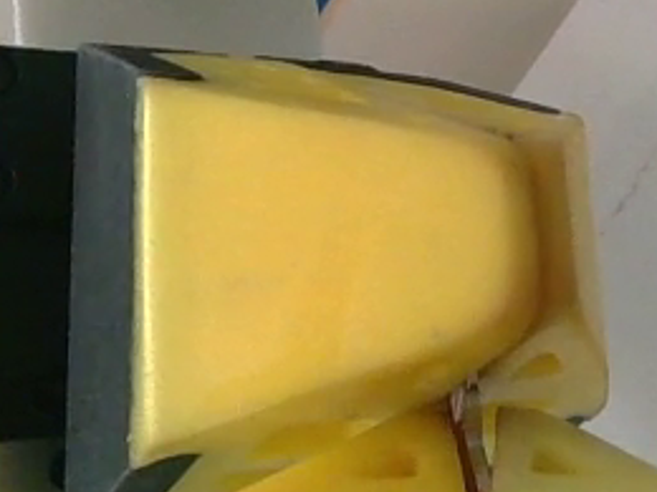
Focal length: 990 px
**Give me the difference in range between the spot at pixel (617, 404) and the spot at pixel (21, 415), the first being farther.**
about 27.8cm

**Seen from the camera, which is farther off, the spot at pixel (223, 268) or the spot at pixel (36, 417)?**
the spot at pixel (36, 417)

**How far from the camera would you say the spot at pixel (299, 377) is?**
about 8.0cm

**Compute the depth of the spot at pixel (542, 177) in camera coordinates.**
about 7.7cm

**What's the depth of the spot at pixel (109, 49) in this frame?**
about 10.9cm

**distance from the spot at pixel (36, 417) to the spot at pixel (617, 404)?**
about 32.4cm

